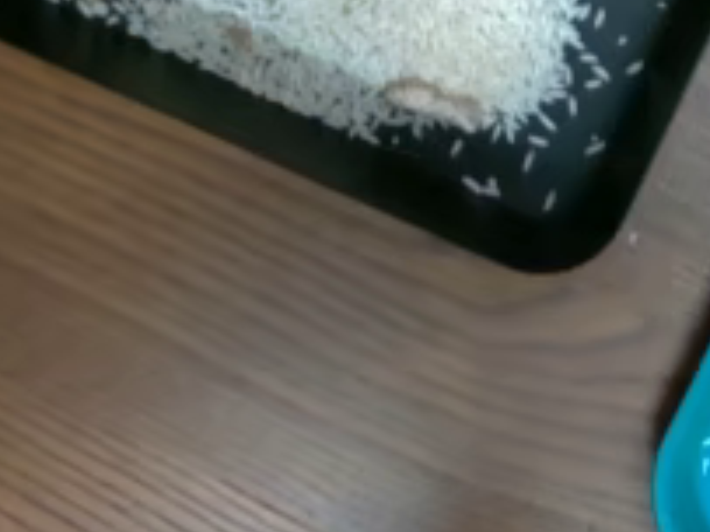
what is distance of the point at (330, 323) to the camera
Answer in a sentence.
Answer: The picture puts the point at (330, 323) at a depth of 37.9 centimetres.
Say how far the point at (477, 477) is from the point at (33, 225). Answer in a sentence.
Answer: Taking depth into account, the point at (477, 477) and the point at (33, 225) are 17.0 centimetres apart.
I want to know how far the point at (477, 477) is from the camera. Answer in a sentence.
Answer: In this image, the depth of the point at (477, 477) is roughly 38.3 centimetres.
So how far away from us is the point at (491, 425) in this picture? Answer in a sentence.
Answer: From the viewpoint of this photo, the point at (491, 425) is 37.7 centimetres away.
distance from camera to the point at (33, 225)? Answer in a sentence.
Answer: The point at (33, 225) appears at a camera distance of 38.9 centimetres.
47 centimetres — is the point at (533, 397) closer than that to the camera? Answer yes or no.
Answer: Yes
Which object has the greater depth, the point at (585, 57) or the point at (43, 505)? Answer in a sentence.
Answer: Seen from the camera, of the point at (585, 57) and the point at (43, 505) the further one is the point at (43, 505).
